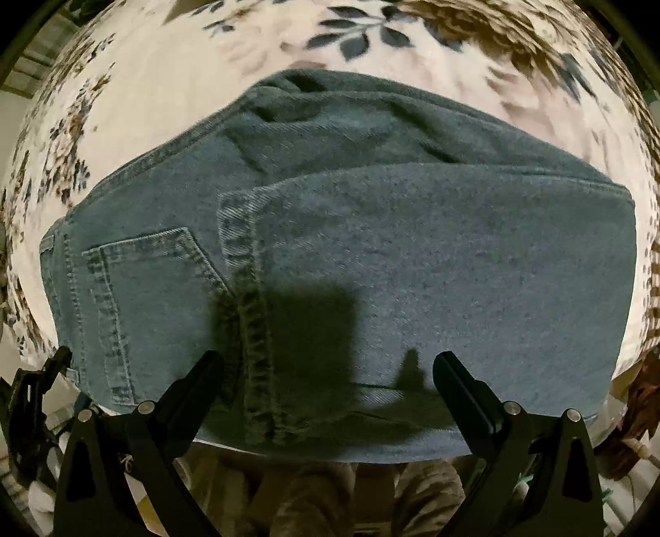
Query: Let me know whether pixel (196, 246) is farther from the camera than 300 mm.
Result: nope
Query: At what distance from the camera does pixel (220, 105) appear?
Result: 164 mm
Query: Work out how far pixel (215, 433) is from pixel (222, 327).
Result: 101 mm
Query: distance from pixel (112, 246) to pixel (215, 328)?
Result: 135 mm
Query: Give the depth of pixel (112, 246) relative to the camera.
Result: 168 mm
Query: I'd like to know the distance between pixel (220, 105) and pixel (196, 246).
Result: 125 mm
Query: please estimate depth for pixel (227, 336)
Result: 166 mm
